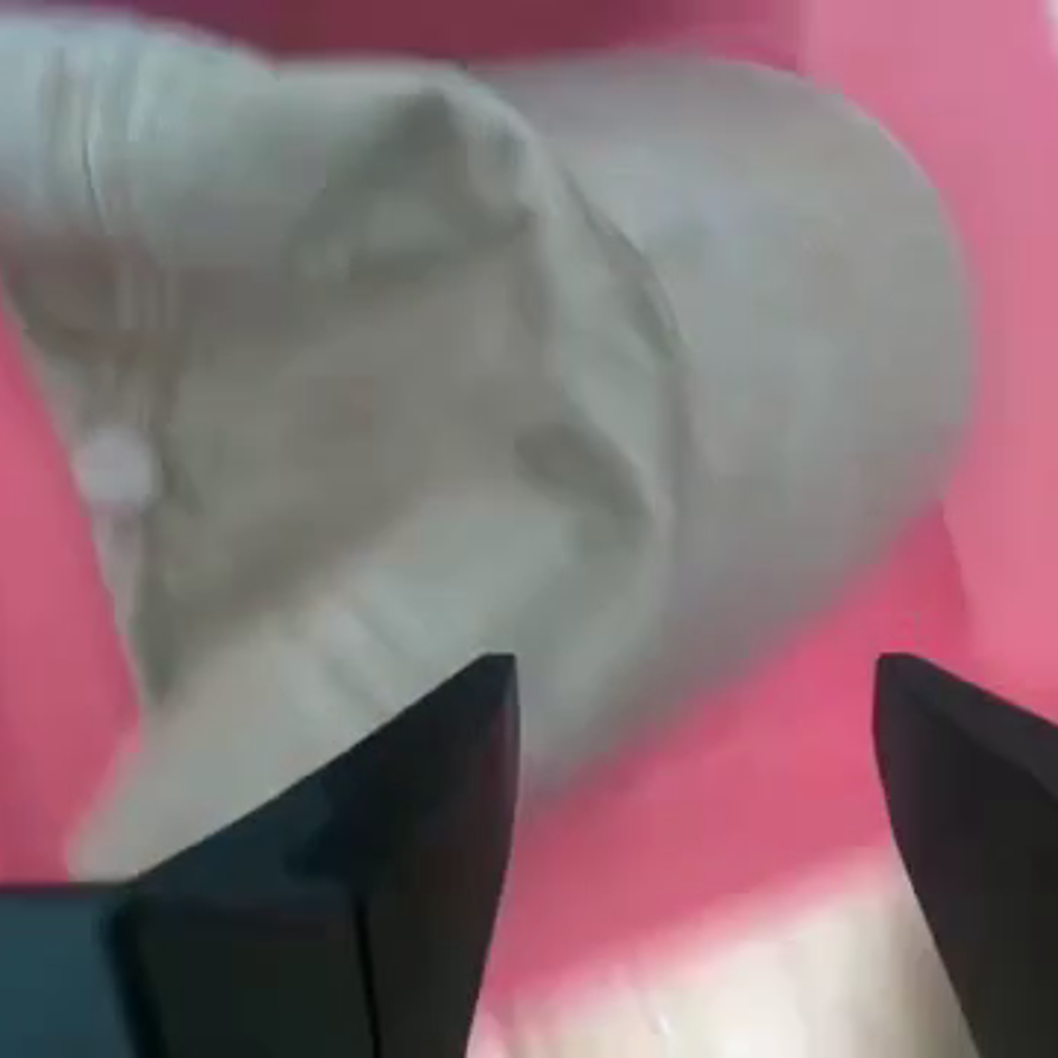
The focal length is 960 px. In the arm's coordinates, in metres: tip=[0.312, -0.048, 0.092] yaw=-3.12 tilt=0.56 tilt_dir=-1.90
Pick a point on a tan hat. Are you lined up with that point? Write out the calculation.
Tan hat: pixel (521, 383)
Where the gripper would land: (599, 706)
Offset right in the picture ~ -0.017 m
Offset up in the picture ~ 0.054 m
Picture right, in the arm's axes = (cos(yaw), sin(yaw)) = (cos(-3.12), sin(-3.12)) = (-1.000, -0.022)
Picture up, in the arm's axes = (-sin(yaw), cos(yaw)) = (0.022, -1.000)
Move = offset right * picture right + offset up * picture up = -0.017 * (-1.000, -0.022) + 0.054 * (0.022, -1.000) = (0.018, -0.054) m
Goal = tip + move = (0.312, -0.048) + (0.018, -0.054) = (0.330, -0.102) m
Length of the move = sqrt(0.018**2 + (-0.054)**2) = 0.057 m
Lined up (within 0.02 m)? 0.057 >= 0.02, so no
